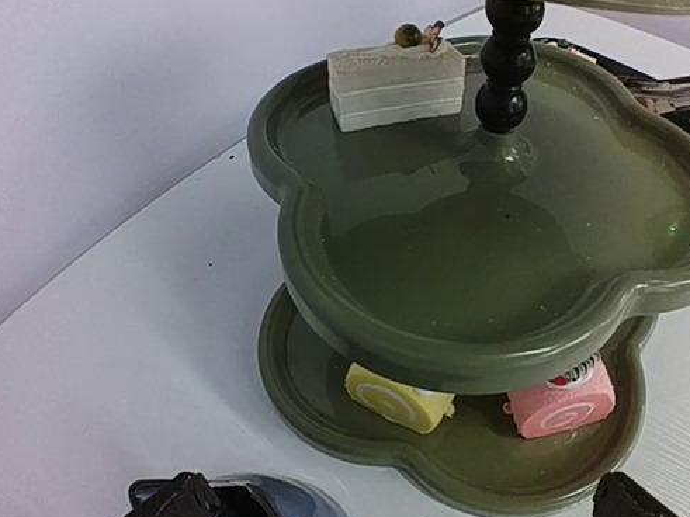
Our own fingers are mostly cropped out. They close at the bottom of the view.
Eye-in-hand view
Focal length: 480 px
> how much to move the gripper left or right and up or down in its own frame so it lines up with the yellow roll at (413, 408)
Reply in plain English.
To center the yellow roll at (413, 408) on the tool axis, the gripper moves 0.004 m right and 0.087 m down.
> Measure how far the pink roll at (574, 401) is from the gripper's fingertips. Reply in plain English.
The separation between the fingertips and the pink roll at (574, 401) measures 0.167 m.
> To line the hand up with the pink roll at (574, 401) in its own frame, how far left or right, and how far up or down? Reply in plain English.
Aligning the claw with the pink roll at (574, 401) in the gripper frame takes 0.088 m right and 0.079 m down.
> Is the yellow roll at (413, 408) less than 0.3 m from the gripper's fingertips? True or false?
true
